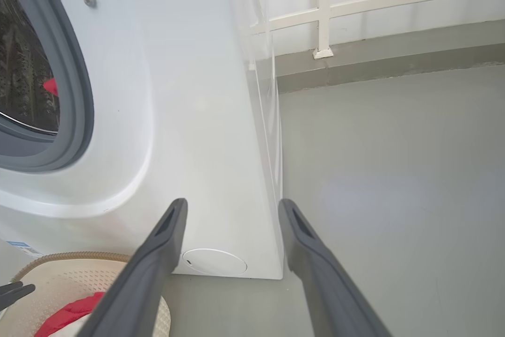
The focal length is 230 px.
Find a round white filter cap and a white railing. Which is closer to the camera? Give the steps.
Round white filter cap: pixel (213, 262), depth ≈ 36.1 cm
White railing: pixel (323, 28), depth ≈ 75.2 cm
Depths: 36.1 < 75.2
Closer: round white filter cap
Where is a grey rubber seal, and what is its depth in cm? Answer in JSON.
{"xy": [78, 93], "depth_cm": 19.8}
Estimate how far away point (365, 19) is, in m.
0.779
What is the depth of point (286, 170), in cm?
57.4
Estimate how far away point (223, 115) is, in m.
0.169
